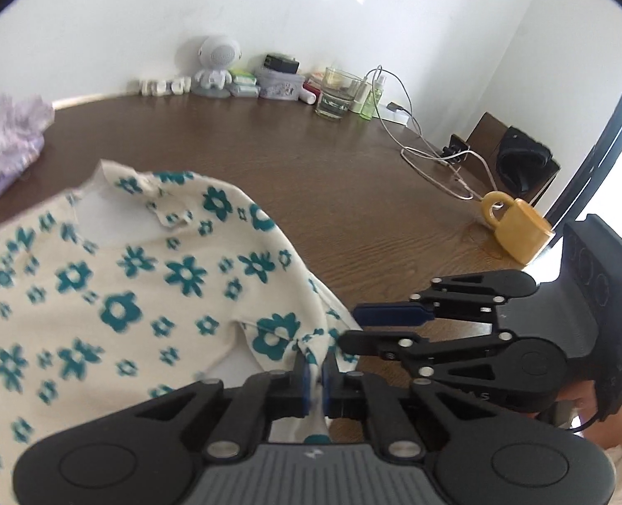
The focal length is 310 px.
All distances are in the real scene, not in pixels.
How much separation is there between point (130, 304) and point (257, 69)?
63.4 cm

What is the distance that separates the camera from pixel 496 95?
45.49 inches

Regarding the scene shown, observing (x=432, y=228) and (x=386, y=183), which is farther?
(x=386, y=183)

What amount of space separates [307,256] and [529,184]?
106.1 centimetres

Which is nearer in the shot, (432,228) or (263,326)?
(263,326)

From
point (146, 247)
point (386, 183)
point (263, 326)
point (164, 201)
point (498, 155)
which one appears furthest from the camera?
point (498, 155)

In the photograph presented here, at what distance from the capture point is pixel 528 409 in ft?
0.377

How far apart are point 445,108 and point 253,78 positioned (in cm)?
90.4

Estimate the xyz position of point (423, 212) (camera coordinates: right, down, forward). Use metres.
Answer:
(0.161, -0.060, 0.424)

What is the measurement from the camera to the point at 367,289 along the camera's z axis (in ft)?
0.867

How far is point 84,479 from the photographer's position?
0.118ft

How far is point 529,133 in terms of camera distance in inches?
43.40

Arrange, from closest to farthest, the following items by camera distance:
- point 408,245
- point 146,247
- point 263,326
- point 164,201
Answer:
point 263,326 → point 146,247 → point 164,201 → point 408,245

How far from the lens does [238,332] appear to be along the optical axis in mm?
191

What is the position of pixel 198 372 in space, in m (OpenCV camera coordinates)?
(-0.066, 0.068, 0.161)

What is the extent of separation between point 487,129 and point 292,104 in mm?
897

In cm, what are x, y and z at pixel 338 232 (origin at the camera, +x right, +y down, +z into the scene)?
(2.8, -2.1, 31.4)

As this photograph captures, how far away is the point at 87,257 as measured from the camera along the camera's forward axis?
7.36 inches

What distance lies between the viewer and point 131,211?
232mm

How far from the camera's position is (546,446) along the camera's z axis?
0.147ft

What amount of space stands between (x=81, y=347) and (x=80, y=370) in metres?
0.016

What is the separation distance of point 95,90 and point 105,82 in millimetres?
25

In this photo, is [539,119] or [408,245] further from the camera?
[539,119]
